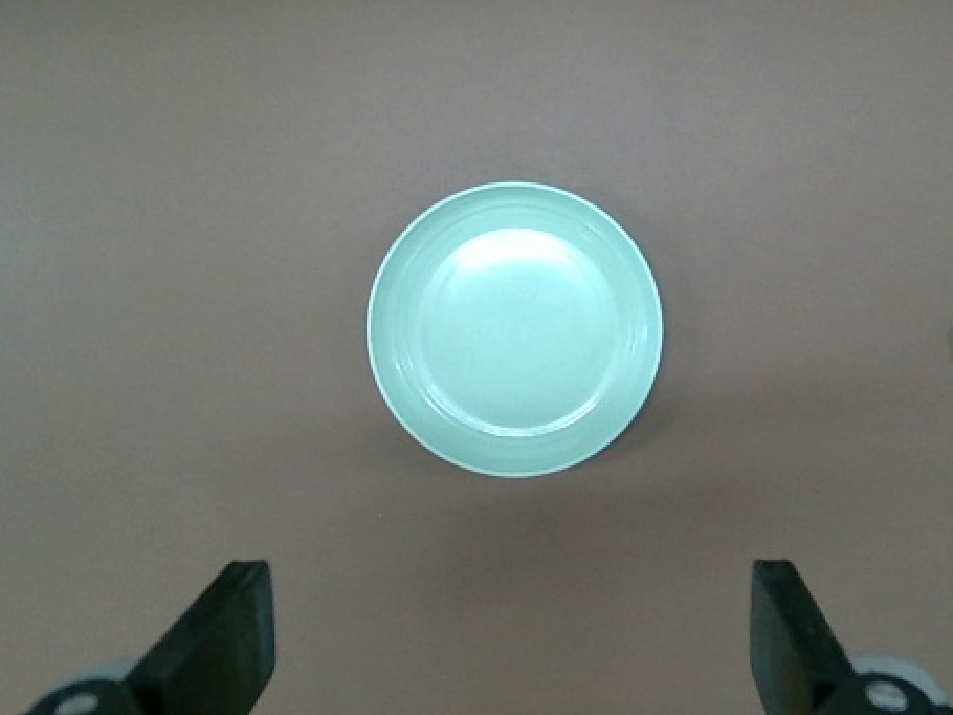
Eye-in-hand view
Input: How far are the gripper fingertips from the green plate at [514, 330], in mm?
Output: I estimate 401 millimetres.
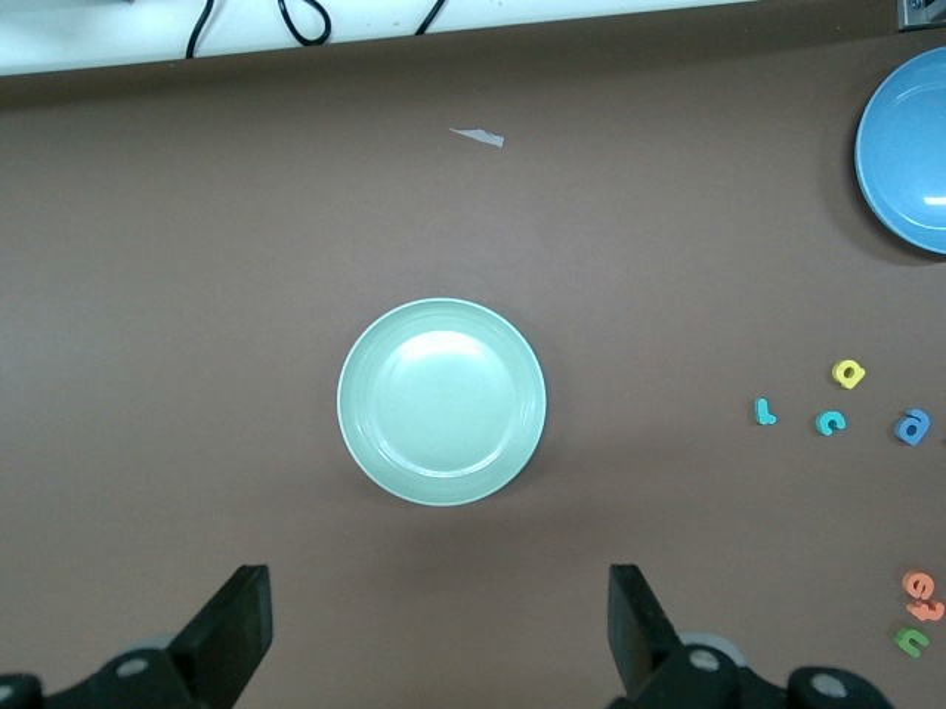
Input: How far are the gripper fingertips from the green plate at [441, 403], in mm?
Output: I estimate 400 millimetres.
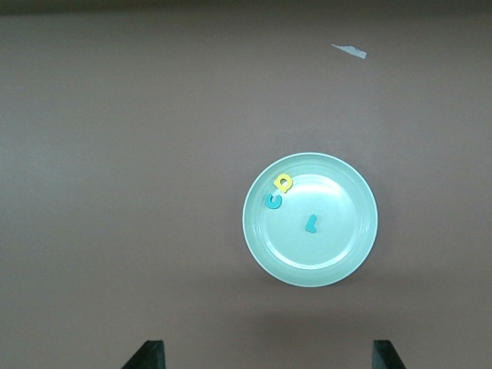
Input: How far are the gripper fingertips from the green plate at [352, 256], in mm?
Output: I estimate 371 millimetres.
